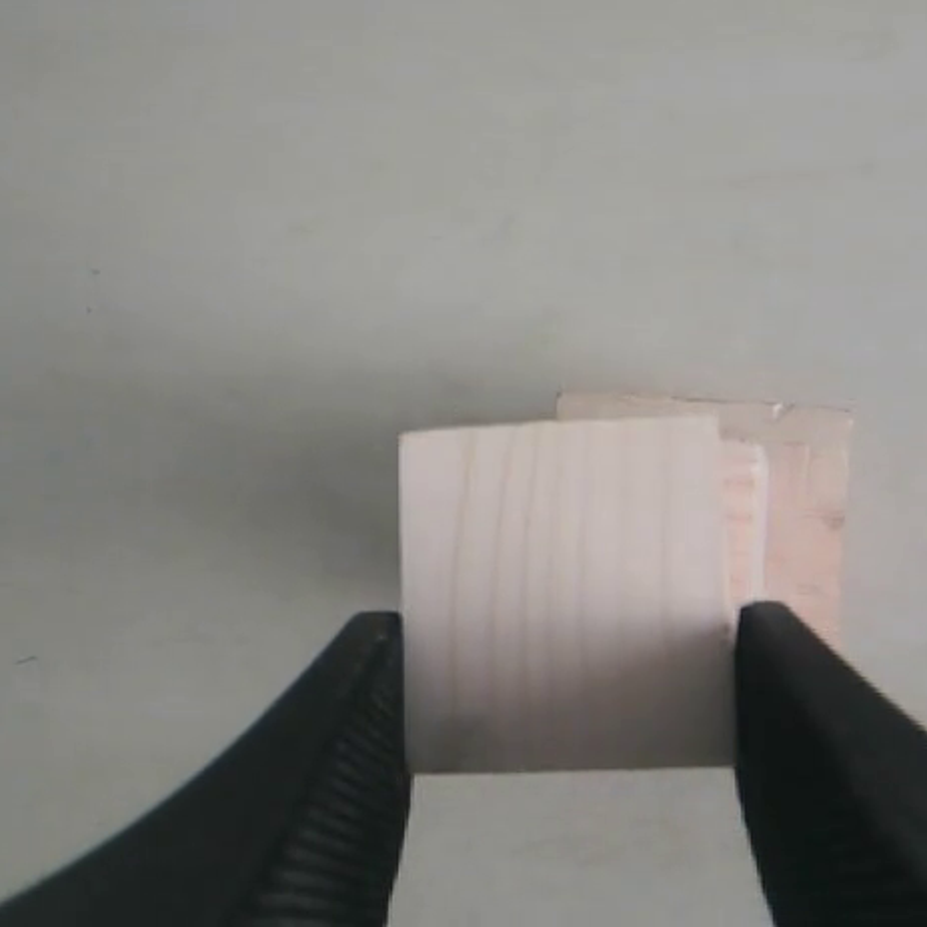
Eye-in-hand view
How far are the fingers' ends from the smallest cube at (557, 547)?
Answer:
The gap between the jaw tips and the smallest cube at (557, 547) is about 1.8 cm.
